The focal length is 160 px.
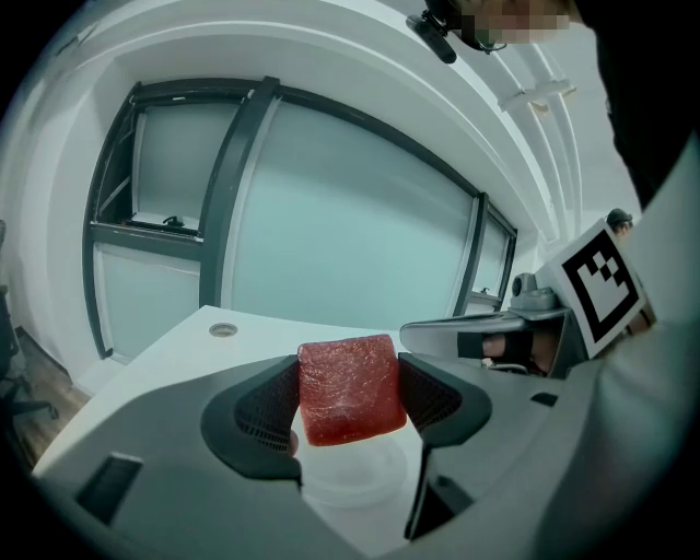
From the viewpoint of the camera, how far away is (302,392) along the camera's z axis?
80mm

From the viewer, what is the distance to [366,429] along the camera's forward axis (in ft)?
0.238

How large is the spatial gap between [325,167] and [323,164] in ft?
0.066

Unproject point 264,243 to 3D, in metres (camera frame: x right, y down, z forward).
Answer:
(-0.398, -0.167, 0.715)

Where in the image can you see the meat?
[347, 388]

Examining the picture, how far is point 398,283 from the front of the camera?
101.2 cm

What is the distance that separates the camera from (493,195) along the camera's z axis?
1001mm

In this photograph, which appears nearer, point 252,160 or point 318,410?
point 318,410

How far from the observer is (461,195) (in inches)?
41.75

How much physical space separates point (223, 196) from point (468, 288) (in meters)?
1.610

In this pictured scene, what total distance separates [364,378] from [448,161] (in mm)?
1322

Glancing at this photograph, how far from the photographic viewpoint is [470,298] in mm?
1258

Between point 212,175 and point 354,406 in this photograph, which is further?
point 212,175

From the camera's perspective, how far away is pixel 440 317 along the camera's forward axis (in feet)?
4.044

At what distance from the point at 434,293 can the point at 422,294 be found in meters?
0.126

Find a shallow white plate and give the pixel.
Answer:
(361,481)

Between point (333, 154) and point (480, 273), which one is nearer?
point (333, 154)

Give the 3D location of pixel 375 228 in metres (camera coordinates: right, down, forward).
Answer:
(0.146, -0.281, 0.881)

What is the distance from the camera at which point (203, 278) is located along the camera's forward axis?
56.7 centimetres
